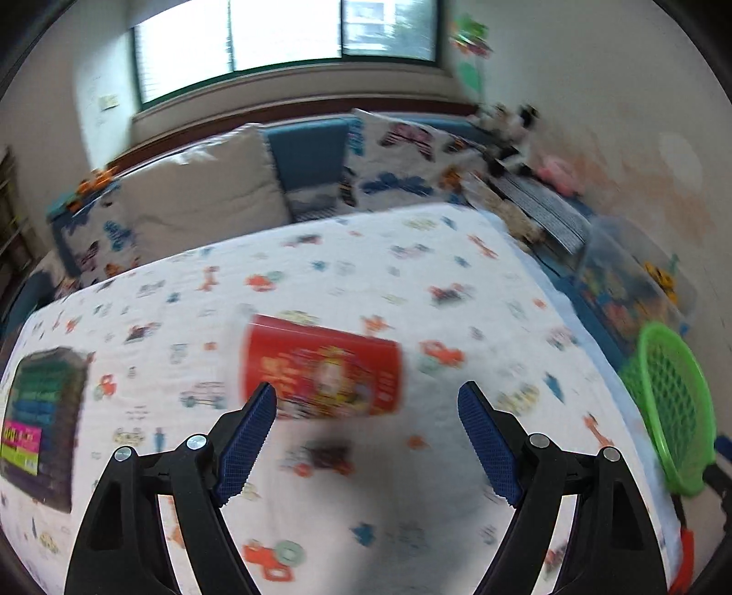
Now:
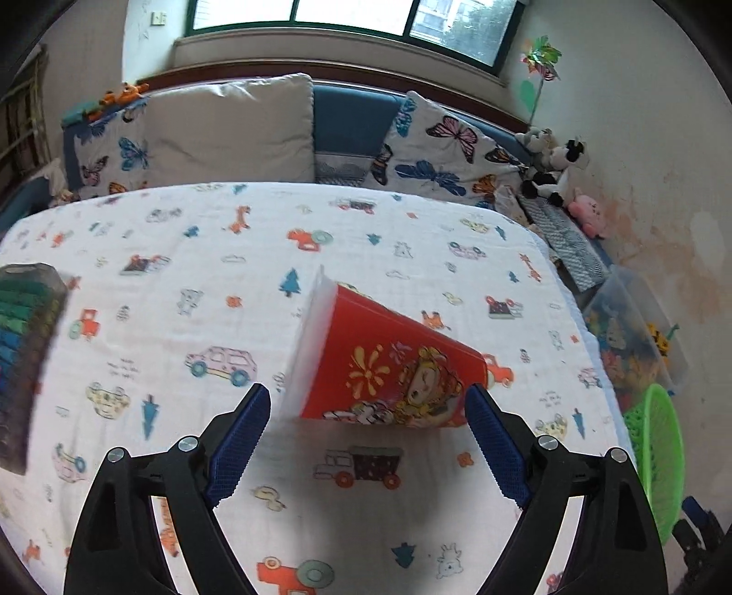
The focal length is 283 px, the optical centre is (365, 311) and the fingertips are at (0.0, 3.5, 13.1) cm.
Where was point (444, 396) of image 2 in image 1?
[354, 385]
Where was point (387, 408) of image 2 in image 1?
[306, 401]
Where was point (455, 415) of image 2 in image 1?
[377, 401]
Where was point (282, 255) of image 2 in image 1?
[245, 300]
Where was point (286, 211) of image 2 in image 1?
[245, 261]
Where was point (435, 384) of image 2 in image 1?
[342, 376]
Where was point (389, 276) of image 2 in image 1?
[332, 294]
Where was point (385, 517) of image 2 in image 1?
[345, 501]
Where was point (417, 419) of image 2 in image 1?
[339, 409]
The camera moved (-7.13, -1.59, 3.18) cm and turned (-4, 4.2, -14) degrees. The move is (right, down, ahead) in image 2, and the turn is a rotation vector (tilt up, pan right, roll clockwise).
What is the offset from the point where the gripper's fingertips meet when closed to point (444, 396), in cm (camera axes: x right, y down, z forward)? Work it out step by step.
In image 1: (354, 385)
Lens distortion: small
Corrected for the turn = (354, 385) rotated by (4, -4.2, 14) degrees = (319, 358)
Disparity in x = 319 − 444 = -125 px
Pixels from centre = 319 − 365 = -46 px
Depth = (focal length × move right − pixels from centre × move ahead) / disparity = (283 × (-7.13) − (-46) × 3.18) / (-125) = (-2017.79 − (-146.28)) / (-125) = -1871.51 / (-125) = 15.0 cm
Right of the camera ≈ 4.5 cm
Down from the camera ≈ 4.7 cm
From the fingertips = (right, down, depth) − fingertips = (4.5, 4.7, 15.0) − (0.0, 3.5, 13.1) = (4.5, 1.2, 1.9) cm
Is that point where the fingertips would close? maybe
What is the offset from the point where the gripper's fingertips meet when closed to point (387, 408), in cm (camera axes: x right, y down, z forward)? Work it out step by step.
In image 1: (306, 401)
Lens distortion: small
Corrected for the turn = (306, 401) rotated by (4, -4.2, 14) degrees = (268, 362)
Disparity in x = 268 − 387 = -119 px
Pixels from centre = 268 − 365 = -97 px
Depth = (focal length × move right − pixels from centre × move ahead) / disparity = (283 × (-7.13) − (-97) × 3.18) / (-119) = (-2017.79 − (-308.46)) / (-119) = -1709.33 / (-119) = 14.4 cm
Right of the camera ≈ 1.2 cm
Down from the camera ≈ 5.1 cm
From the fingertips = (right, down, depth) − fingertips = (1.2, 5.1, 14.4) − (0.0, 3.5, 13.1) = (1.2, 1.6, 1.3) cm
Is that point where the fingertips would close? no
